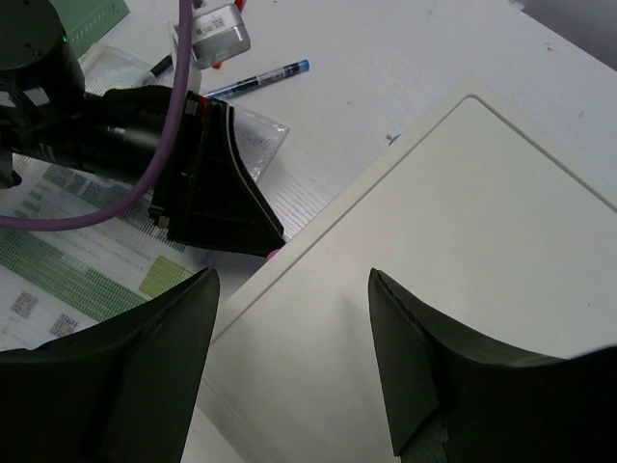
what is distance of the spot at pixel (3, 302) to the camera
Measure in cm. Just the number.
34.4
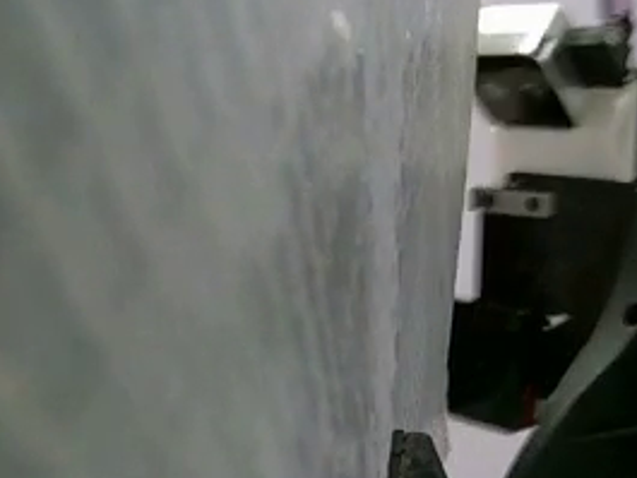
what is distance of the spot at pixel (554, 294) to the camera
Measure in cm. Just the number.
35.2
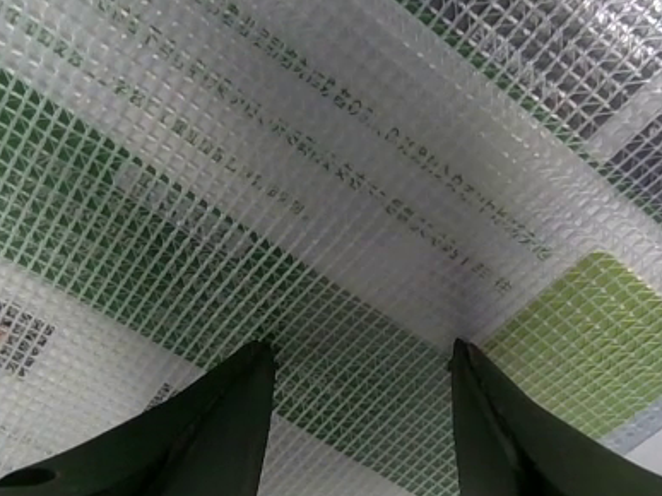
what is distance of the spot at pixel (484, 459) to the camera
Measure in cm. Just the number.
9.7
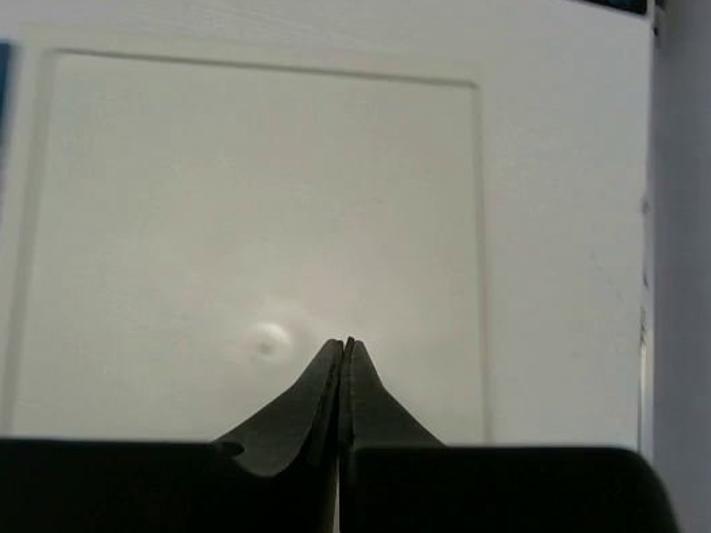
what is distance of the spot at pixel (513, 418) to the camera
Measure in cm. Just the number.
34.3
